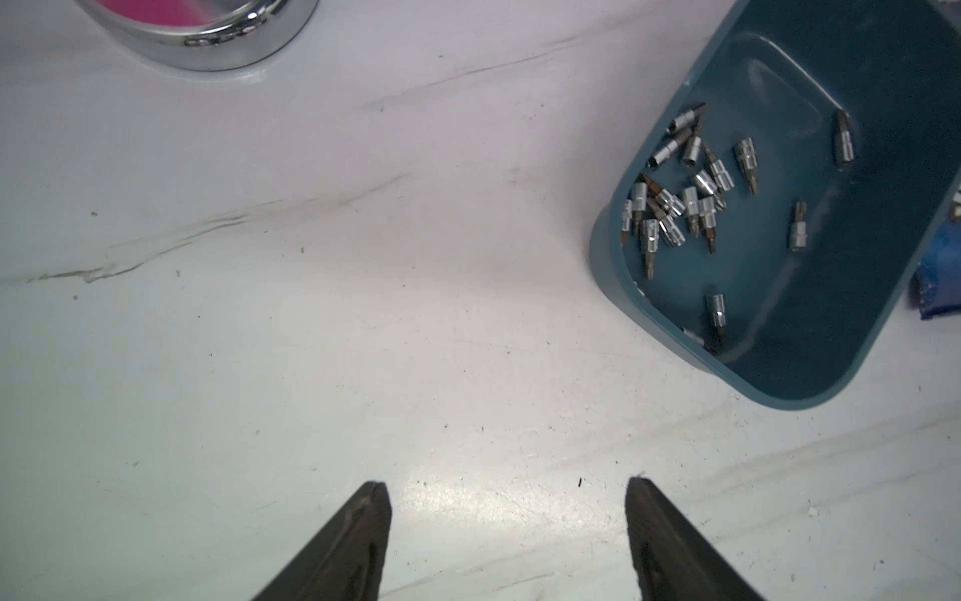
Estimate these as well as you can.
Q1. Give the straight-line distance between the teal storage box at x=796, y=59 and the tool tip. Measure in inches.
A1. Around 13.9 inches

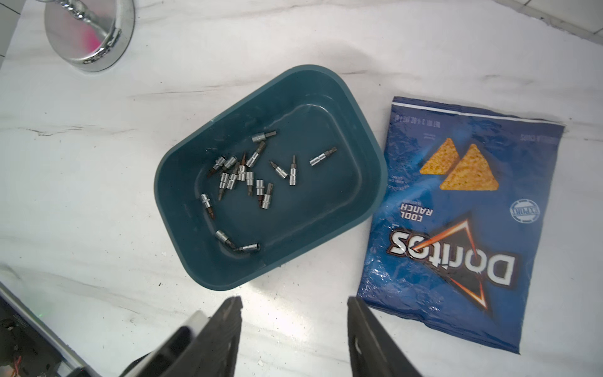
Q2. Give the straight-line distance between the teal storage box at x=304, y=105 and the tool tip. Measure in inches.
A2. Around 9.4 inches

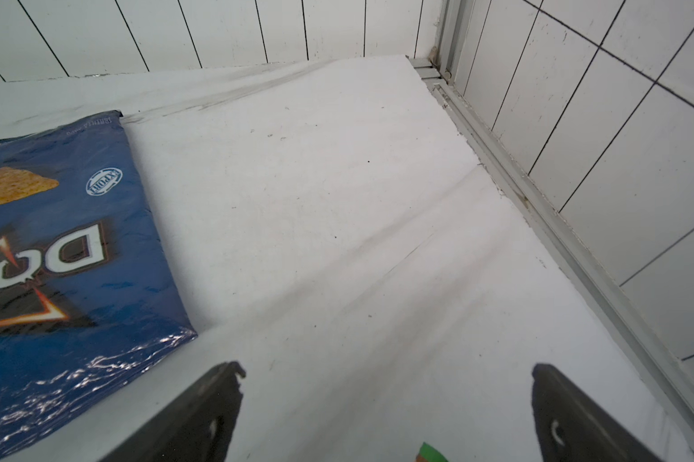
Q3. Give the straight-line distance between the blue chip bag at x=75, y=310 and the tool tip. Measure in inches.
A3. Around 6.6 inches

